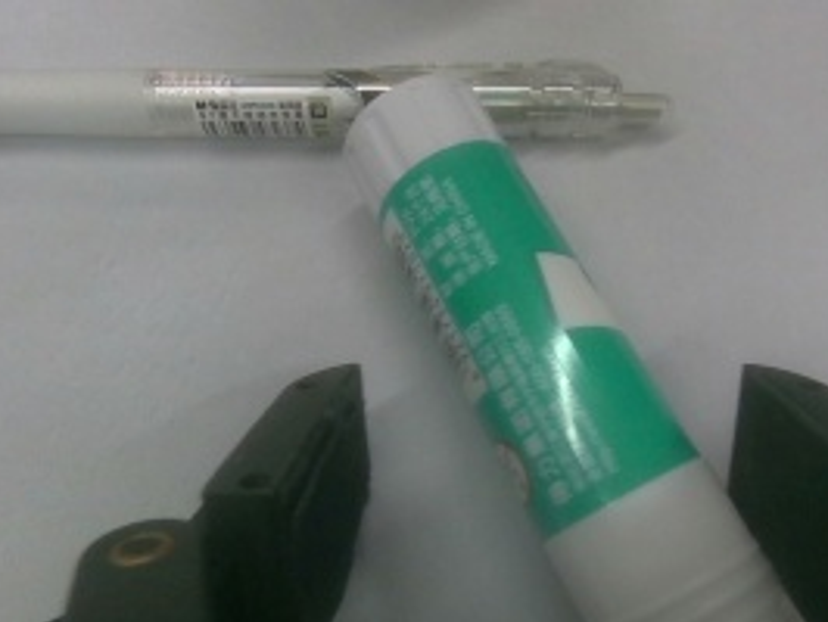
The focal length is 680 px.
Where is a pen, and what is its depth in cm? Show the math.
Location: (546, 101)
Edges: (248, 74), (249, 136)
Apparent size = √((249 − 248)² + (136 − 74)²) = 62 px
Real size ≈ 1.1 cm
Distance = focal length × real size / apparent size = 680 × 1.1 / 62 = 12.1 cm
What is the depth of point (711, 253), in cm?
13.0
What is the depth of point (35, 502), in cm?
10.3
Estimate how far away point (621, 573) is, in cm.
8.6
